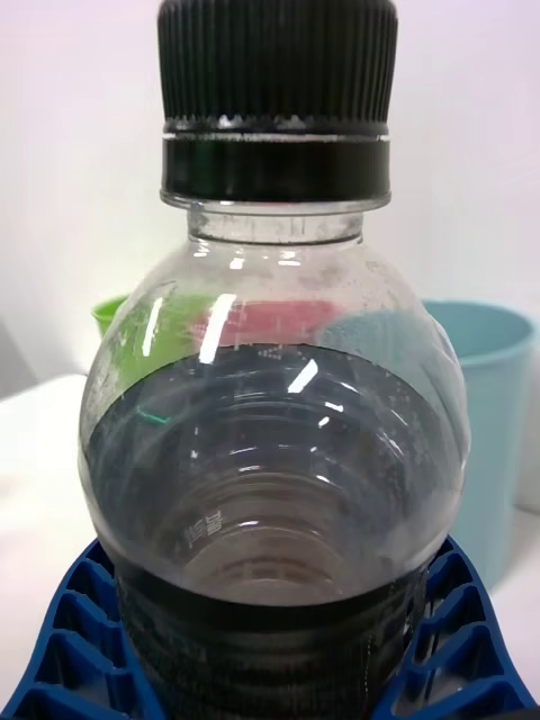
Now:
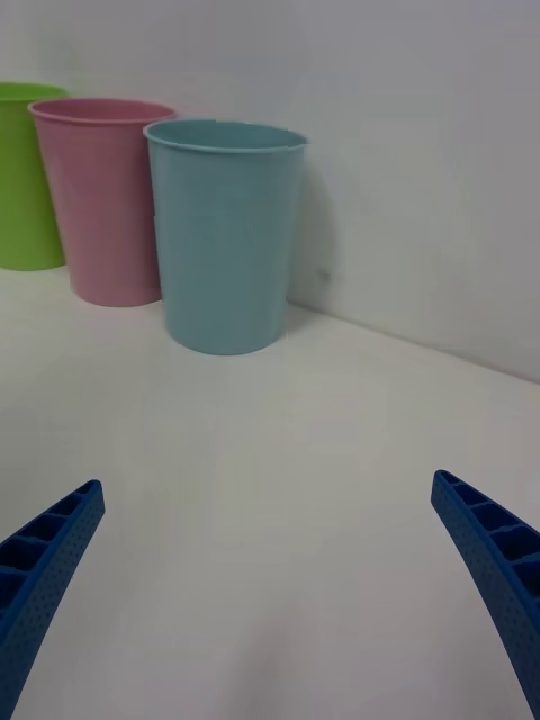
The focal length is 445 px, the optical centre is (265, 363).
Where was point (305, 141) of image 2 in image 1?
[536, 334]
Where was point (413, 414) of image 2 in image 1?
out of view
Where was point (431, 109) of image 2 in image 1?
out of view
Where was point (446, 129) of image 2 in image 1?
out of view
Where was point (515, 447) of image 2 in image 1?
out of view
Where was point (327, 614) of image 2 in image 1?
out of view
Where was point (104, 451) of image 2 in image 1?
out of view
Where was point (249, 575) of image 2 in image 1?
out of view
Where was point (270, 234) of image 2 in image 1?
[504, 462]
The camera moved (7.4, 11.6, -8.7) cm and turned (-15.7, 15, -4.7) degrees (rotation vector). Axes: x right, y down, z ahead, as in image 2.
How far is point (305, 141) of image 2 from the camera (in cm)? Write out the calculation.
Same point in image 1: (536, 334)
Lens distortion: small
Corrected for the turn = (536, 334) rotated by (15.7, -15, 4.7) degrees = (410, 233)
Parallax in x = 410 - 305 = 105 px
Pixels from centre = 410 - 265 = 145 px
Depth = (focal length * move right - pixels from centre * move ahead) / parallax = (445 * 7.4 - 145 * (-8.7)) / 105 = (3293 - (-1261.5)) / 105 = 4554.5 / 105 = 43.4 cm
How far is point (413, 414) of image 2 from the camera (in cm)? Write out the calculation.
Same point in image 1: out of view, so can't triangulate
Depth by eye ≈ 43.9 cm
